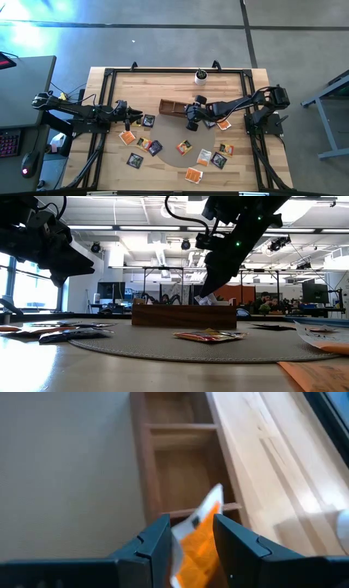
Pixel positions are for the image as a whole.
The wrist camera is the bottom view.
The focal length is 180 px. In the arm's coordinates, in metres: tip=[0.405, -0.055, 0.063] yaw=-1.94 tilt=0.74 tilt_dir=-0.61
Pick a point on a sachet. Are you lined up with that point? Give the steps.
Sachet: pixel (210, 503)
Going straight down, the gripper lands at: (193, 521)
Error right in the picture ≈ 0.013 m
Error up in the picture ≈ 0.013 m
Picture right, in the arm's axes = (cos(yaw), sin(yaw)) = (cos(-1.94), sin(-1.94)) = (-0.361, -0.933)
Picture up, in the arm's axes = (-sin(yaw), cos(yaw)) = (0.933, -0.361)
Move = error right × picture right + error up × picture up = 0.013 × (-0.361, -0.933) + 0.013 × (0.933, -0.361) = (0.007, -0.017) m
Goal = tip + move = (0.405, -0.055) + (0.007, -0.017) = (0.412, -0.072) m
Distance to move = √(0.007² + (-0.017)²) = 0.018 m
Lined up (within 0.02 m)? 0.018 < 0.02, so yes
